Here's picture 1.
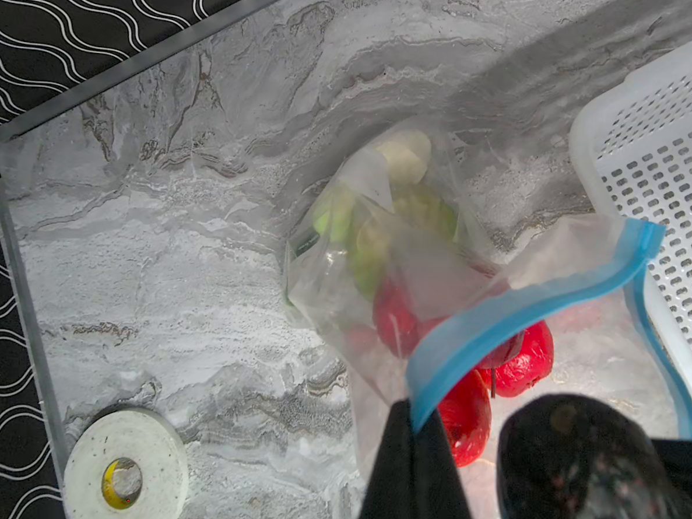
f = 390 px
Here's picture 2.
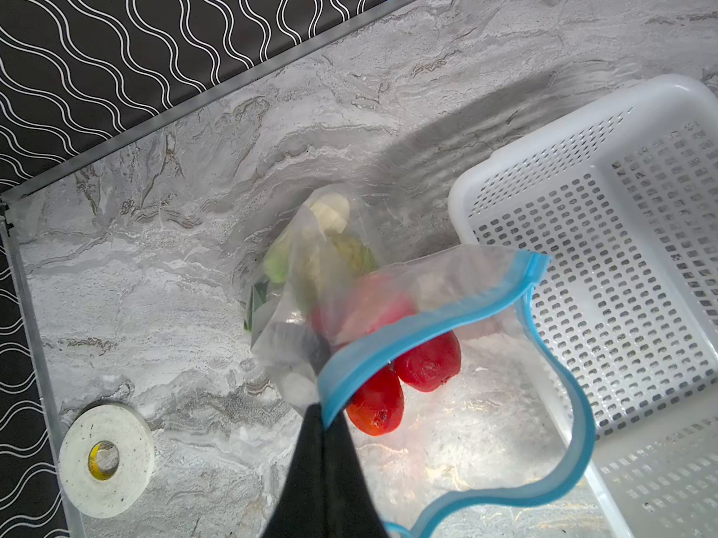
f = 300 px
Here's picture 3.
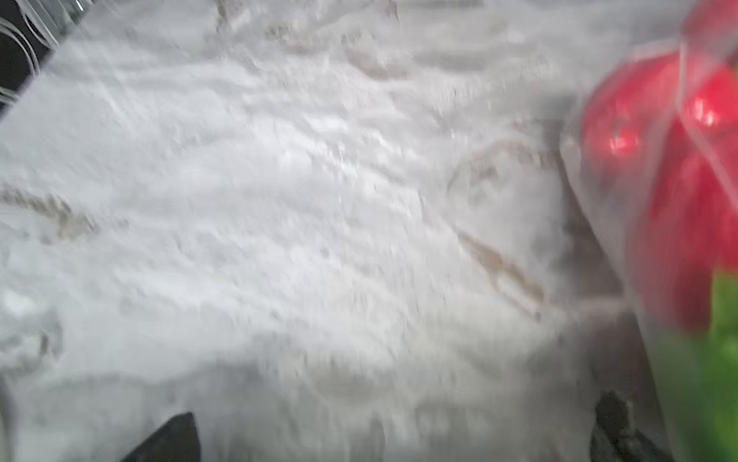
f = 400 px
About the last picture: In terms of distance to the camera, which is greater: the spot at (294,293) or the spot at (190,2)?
the spot at (190,2)
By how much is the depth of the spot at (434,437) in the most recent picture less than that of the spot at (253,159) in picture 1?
292 mm
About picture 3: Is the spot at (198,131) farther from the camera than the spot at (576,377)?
yes
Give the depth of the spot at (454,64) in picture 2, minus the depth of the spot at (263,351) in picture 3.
259 mm
